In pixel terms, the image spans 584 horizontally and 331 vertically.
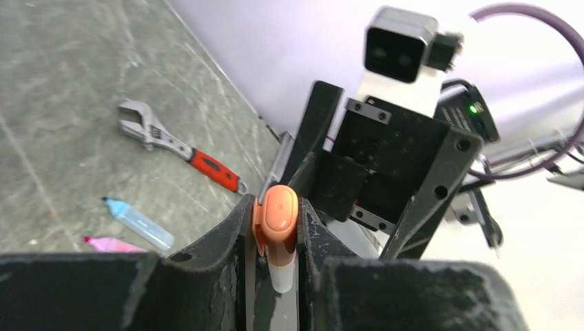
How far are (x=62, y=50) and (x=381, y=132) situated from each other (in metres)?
0.418

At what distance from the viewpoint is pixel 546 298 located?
124.1 cm

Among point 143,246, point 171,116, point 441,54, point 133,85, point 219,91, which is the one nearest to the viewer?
point 441,54

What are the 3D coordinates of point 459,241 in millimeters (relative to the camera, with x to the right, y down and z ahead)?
(610, 267, 1073)

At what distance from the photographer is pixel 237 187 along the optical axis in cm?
54.2

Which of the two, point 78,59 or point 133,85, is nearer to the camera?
point 78,59

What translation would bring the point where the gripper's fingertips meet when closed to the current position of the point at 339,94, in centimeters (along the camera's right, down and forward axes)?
(4.1, -7.0, 6.7)

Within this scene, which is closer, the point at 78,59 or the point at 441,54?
the point at 441,54

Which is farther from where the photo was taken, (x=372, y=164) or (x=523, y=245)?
(x=523, y=245)

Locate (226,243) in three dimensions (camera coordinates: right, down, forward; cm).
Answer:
(-1.9, 2.2, 8.7)

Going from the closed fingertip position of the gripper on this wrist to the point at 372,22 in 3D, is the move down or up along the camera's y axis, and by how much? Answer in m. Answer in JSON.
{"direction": "up", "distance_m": 0.113}

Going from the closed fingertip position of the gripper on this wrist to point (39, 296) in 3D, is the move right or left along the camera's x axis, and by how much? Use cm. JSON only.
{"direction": "left", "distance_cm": 2.1}

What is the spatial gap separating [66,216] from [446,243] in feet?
3.763

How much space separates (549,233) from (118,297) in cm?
137.1

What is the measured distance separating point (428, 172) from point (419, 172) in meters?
0.026

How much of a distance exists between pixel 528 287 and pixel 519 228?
386mm

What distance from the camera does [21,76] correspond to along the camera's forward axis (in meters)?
0.334

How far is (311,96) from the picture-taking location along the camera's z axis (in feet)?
0.719

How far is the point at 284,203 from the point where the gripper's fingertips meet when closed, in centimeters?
3.4

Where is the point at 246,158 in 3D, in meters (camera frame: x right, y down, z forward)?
(-0.093, -0.017, 0.613)

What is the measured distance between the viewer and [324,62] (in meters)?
0.664

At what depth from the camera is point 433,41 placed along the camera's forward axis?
0.190 m

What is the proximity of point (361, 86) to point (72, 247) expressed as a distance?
332 mm

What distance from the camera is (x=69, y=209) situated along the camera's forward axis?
1.055 ft

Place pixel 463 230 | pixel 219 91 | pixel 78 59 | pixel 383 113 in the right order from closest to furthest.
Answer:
pixel 383 113
pixel 78 59
pixel 219 91
pixel 463 230

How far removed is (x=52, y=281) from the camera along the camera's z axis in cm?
3.3

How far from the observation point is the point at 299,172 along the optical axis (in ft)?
0.655
